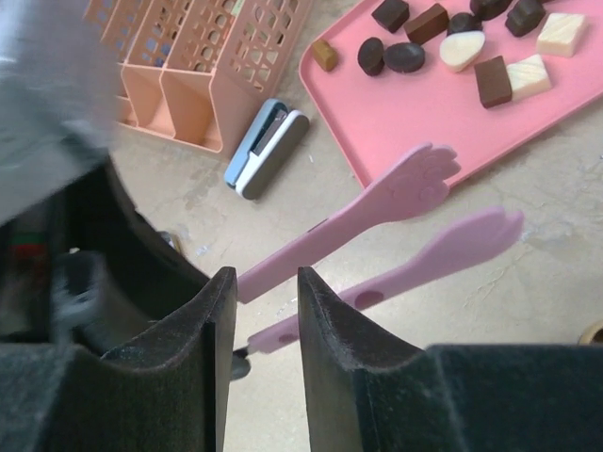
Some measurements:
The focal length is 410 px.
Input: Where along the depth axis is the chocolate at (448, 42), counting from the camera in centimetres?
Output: 35.1 cm
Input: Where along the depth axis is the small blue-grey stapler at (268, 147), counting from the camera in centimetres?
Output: 40.6 cm
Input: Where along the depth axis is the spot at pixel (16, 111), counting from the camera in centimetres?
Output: 6.2 cm
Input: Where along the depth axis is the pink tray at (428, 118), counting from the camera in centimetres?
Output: 36.1 cm
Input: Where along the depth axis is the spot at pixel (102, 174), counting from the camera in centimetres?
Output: 13.7 cm
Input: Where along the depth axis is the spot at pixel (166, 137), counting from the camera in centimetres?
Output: 47.2 cm
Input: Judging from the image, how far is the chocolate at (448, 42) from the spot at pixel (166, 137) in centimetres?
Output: 30.9 cm
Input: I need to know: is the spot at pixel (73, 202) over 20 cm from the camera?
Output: Nope
